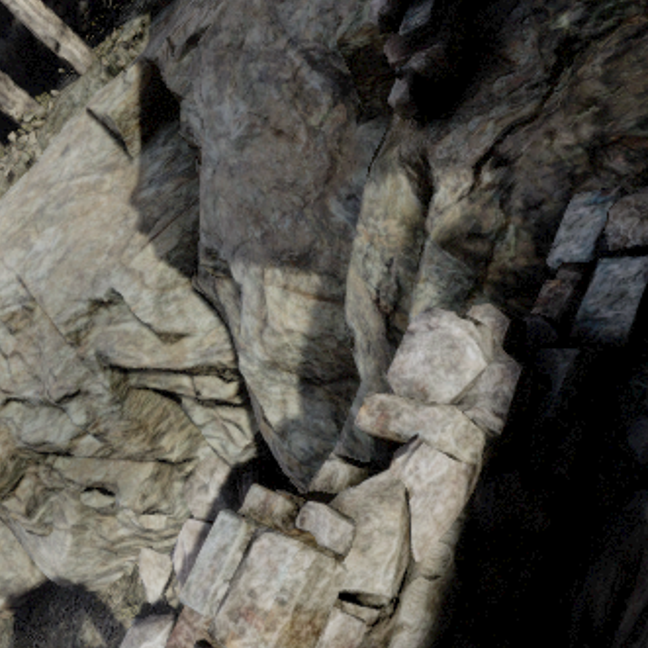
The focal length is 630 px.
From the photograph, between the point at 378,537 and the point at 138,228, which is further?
the point at 138,228

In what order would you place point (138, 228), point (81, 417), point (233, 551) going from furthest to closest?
point (81, 417)
point (138, 228)
point (233, 551)

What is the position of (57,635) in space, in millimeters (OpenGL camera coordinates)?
(-5617, -6561, -12123)

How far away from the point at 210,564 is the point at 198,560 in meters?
0.04

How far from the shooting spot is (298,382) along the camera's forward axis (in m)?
5.12

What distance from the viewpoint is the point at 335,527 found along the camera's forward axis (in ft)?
3.43

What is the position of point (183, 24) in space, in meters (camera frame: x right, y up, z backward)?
(-1.63, 3.35, -7.05)

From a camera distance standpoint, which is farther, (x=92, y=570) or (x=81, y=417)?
(x=92, y=570)

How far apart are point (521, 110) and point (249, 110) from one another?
3.61 m

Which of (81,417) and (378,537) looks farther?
(81,417)

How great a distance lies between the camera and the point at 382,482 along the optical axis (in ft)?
3.89

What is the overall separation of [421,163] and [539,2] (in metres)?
0.70

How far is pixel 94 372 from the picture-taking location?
8223 mm

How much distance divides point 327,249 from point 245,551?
3679 millimetres

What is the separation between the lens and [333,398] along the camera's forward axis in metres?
4.94

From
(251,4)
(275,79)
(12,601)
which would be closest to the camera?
(275,79)

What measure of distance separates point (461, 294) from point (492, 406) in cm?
84

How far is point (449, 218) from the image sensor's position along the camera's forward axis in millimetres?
2329

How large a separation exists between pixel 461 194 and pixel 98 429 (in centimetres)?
761

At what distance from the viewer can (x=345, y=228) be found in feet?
14.7

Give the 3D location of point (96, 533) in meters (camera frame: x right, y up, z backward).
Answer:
(-4.07, -3.74, -10.47)

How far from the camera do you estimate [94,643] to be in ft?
36.5

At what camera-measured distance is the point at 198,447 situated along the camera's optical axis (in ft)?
30.2
